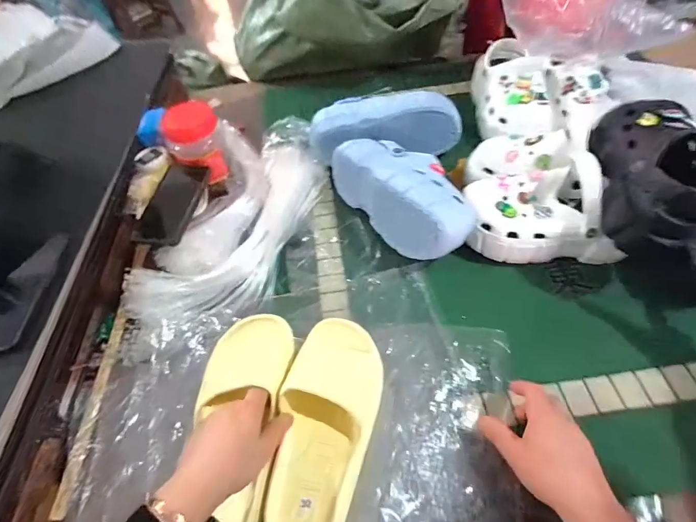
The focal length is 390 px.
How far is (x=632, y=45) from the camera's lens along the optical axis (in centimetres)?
68.4

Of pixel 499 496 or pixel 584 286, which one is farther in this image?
pixel 584 286

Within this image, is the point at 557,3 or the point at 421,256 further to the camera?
the point at 557,3

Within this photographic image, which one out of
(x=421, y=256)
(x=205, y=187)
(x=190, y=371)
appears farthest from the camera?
(x=205, y=187)

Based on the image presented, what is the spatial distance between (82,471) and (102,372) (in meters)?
0.124

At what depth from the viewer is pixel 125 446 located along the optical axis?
1.469ft

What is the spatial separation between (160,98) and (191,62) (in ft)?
1.856

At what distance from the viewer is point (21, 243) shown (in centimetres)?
65.7

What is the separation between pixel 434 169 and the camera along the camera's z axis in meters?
0.574

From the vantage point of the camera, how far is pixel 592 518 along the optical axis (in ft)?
1.034

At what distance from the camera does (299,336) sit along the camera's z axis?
1.706 feet

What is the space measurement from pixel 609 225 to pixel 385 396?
0.352 m

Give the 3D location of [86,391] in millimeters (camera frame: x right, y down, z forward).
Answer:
(-332, 166, 498)

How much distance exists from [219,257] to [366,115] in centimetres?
33.0

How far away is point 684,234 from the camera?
1.486 ft

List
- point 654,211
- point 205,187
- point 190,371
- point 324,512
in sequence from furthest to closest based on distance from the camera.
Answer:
1. point 205,187
2. point 190,371
3. point 654,211
4. point 324,512

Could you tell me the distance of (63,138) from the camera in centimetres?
87.0

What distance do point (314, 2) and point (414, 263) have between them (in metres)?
0.558

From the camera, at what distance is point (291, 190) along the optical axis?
2.178 feet

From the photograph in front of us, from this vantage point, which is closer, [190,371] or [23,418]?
[23,418]

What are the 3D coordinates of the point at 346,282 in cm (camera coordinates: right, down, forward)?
(-0.2, 3.1, 57.1)

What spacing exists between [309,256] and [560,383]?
1.228 feet

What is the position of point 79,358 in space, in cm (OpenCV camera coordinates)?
(-34.1, 12.3, 49.7)
